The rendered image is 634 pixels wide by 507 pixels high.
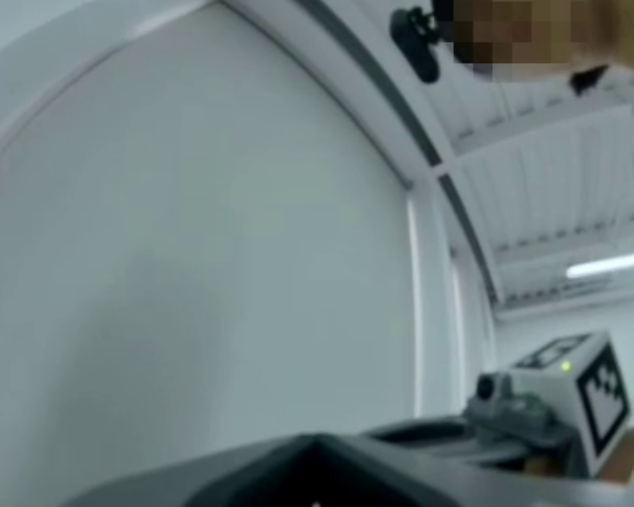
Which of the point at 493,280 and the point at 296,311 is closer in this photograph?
the point at 296,311

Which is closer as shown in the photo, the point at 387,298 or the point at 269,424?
the point at 269,424

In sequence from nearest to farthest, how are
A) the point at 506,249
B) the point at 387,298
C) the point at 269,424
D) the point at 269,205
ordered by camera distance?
the point at 269,424 → the point at 269,205 → the point at 387,298 → the point at 506,249

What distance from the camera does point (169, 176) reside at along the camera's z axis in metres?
0.452

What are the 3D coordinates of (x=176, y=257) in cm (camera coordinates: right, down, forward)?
(-25.0, -0.1, 40.7)

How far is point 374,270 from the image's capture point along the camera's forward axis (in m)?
0.956

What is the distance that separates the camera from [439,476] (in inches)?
1.83

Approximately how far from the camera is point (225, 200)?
0.535 meters

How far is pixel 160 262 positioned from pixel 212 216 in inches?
6.02

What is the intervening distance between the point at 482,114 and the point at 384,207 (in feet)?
3.545

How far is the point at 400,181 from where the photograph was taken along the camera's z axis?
1.614 m

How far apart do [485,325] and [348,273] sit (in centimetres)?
224.2

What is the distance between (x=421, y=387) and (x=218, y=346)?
3.233 feet

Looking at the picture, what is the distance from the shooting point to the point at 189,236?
44.1 centimetres

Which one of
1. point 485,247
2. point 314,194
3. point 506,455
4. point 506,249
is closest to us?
point 506,455

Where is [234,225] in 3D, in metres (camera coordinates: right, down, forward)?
(-0.178, -0.066, 0.532)

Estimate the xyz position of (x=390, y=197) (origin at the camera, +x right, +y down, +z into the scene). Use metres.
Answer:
(0.407, -0.320, 1.369)

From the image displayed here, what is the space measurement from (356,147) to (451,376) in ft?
3.890

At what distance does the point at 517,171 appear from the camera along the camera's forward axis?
1.719m

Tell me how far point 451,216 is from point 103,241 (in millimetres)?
2178

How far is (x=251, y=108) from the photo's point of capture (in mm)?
722

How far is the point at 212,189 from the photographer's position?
519 mm

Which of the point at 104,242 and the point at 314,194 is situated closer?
the point at 104,242
